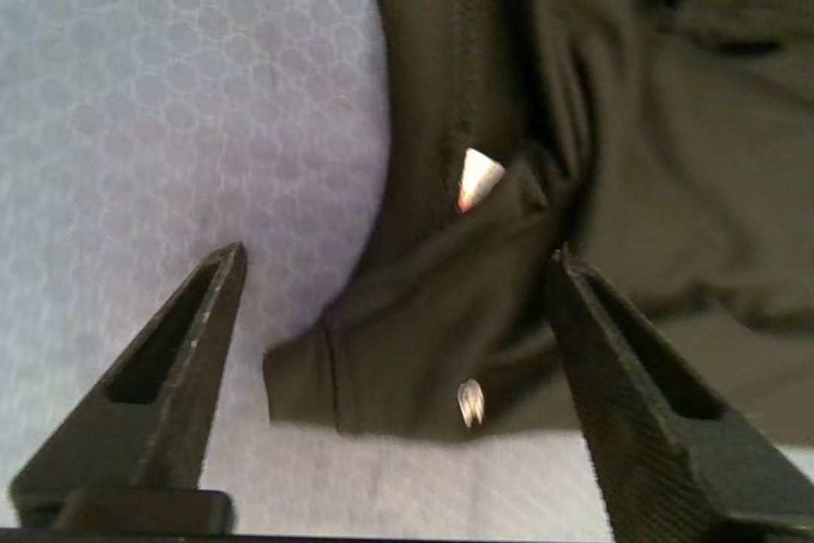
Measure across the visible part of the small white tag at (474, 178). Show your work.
Real size: about 1.7 cm
Edges: (458, 209), (487, 157)
Apparent size = sqrt((487 - 458)^2 + (209 - 157)^2) = 60 px
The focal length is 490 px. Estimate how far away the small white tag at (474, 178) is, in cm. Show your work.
Depth = focal length * real size / apparent size = 490 * 1.7 / 60 = 13.9 cm
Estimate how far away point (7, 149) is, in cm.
10.9
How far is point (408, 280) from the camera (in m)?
0.14
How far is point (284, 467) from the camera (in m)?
0.15
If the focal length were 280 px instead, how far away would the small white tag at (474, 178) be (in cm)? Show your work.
Depth = focal length * real size / apparent size = 280 * 1.7 / 60 = 7.9 cm
